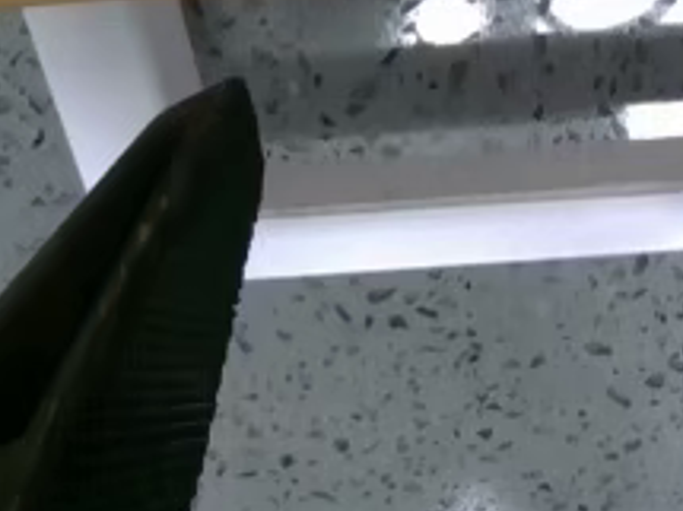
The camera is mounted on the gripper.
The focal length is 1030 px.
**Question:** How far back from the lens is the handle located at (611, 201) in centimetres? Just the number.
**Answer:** 14.5

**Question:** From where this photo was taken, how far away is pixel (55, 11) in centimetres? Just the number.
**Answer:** 13.8

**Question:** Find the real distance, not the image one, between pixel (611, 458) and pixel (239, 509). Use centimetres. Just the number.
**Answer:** 7.9

